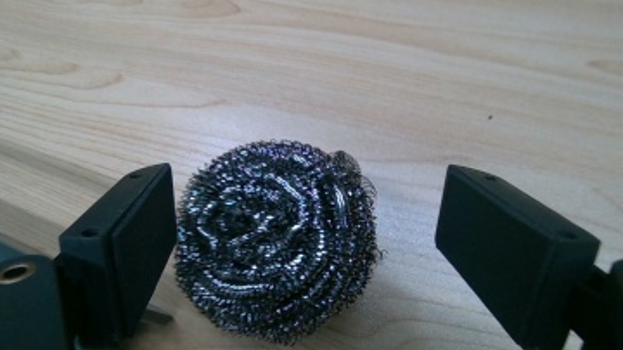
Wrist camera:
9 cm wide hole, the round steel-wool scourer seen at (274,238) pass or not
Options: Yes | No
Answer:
Yes
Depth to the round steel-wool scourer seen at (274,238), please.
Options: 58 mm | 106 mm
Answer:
106 mm
